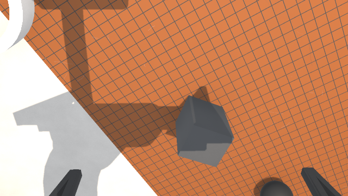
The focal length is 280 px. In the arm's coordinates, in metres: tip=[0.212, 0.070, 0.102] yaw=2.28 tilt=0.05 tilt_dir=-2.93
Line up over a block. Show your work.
Block: at (203, 132)
Going straight down, the gripper lands at: (176, 55)
Error right in the picture ≈ 0.021 m
Error up in the picture ≈ -0.052 m
Picture right, in the arm's axes = (cos(yaw), sin(yaw)) = (cos(2.28), sin(2.28)) = (-0.651, 0.759)
Picture up, in the arm's axes = (-sin(yaw), cos(yaw)) = (-0.759, -0.651)
Move = error right × picture right + error up × picture up = 0.021 × (-0.651, 0.759) + (-0.052) × (-0.759, -0.651) = (0.026, 0.050) m
New position = tip + move = (0.212, 0.070) + (0.026, 0.050) = (0.238, 0.120) m
Length of the move = √(0.026² + 0.050²) = 0.056 m
Lined up already (within 0.02 m)? 0.056 ≥ 0.02, so no
